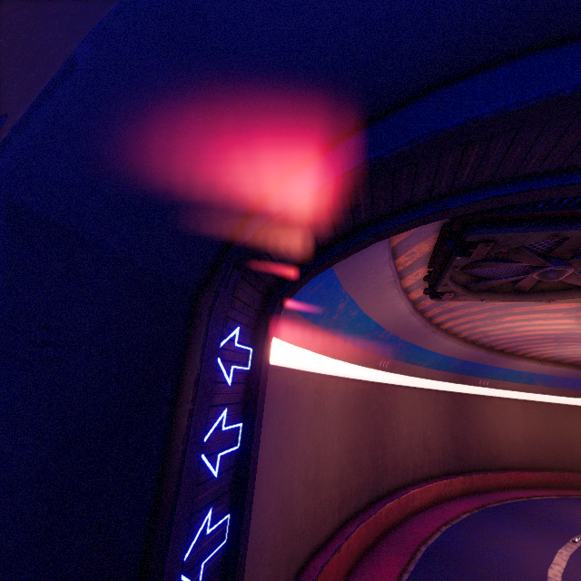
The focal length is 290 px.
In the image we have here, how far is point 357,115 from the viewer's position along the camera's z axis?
13.4ft

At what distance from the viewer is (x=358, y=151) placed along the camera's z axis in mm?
4191

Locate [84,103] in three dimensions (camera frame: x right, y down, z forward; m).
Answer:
(-1.56, -1.42, 2.20)

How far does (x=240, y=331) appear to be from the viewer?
543 cm

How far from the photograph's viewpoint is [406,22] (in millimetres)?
3234

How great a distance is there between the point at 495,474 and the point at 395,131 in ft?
106

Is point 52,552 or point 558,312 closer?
point 52,552

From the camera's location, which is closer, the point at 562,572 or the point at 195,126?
the point at 195,126

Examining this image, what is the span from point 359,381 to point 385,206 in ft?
40.1

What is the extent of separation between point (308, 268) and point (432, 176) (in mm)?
2841

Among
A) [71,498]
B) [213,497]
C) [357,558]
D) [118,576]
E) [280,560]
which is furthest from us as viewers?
[357,558]

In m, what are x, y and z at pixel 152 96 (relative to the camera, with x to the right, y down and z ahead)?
(-1.22, -1.70, 2.55)

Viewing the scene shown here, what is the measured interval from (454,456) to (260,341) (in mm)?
26236

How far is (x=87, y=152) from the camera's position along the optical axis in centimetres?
235

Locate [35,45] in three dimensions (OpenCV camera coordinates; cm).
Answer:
(-198, -190, 226)

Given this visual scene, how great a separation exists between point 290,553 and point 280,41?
1232 cm

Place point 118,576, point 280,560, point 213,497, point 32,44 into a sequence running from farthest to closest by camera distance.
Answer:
point 280,560 > point 213,497 > point 118,576 > point 32,44

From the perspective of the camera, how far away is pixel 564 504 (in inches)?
925

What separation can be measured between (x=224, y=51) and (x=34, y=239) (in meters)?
2.35

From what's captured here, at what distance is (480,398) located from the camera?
27.5 m

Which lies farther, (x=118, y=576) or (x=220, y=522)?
(x=220, y=522)

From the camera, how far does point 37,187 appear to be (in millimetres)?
2186

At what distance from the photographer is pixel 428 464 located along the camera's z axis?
21703mm
